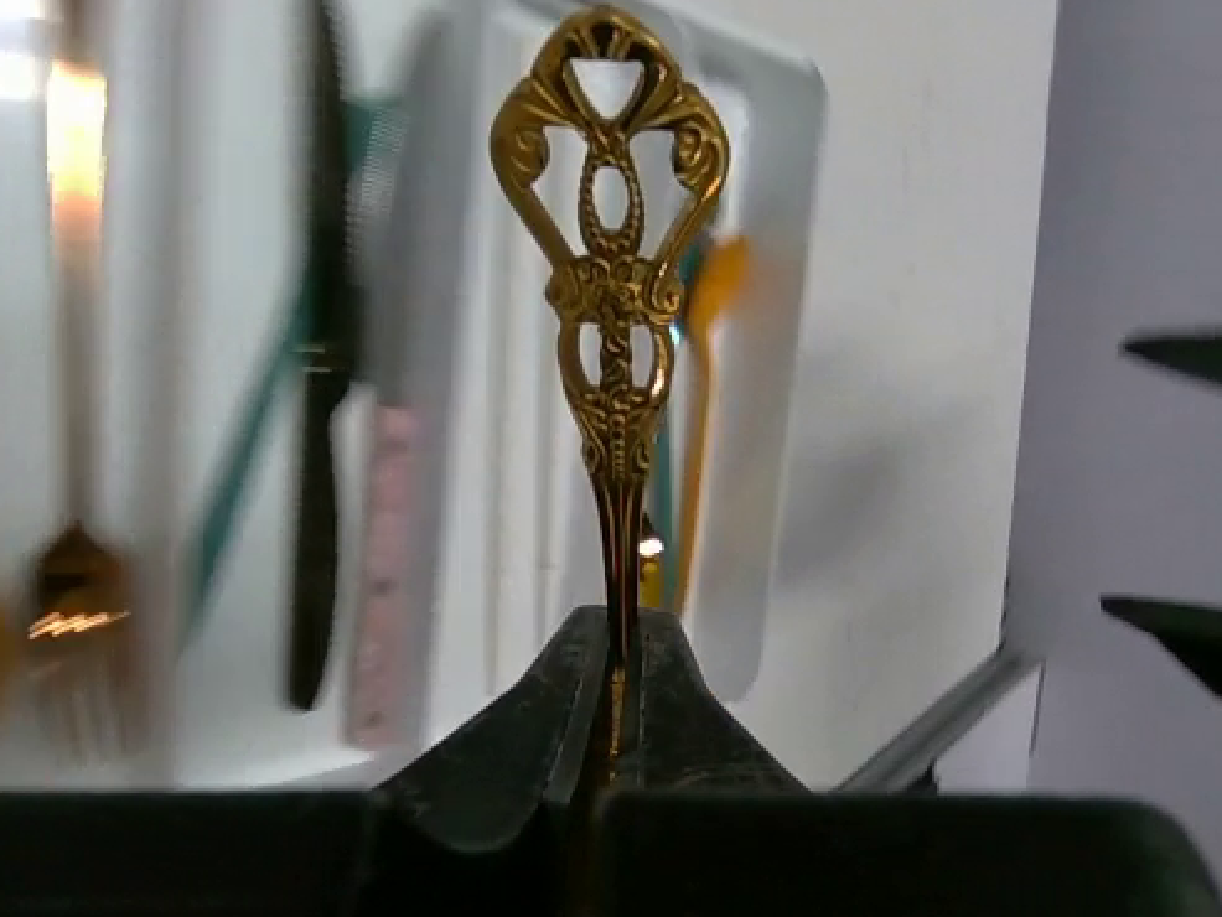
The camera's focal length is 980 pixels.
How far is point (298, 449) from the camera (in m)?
0.29
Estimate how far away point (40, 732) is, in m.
0.25
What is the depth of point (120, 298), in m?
0.25
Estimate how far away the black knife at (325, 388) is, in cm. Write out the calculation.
Actual span ~ 20.1 cm
Opposite edges: (318, 695), (335, 24)
Apparent span = sqrt((335 - 318)**2 + (695 - 24)**2) = 671 px
Distance from the camera = focal length * actual span / apparent span = 980 * 20.1 / 671 = 29.4 cm
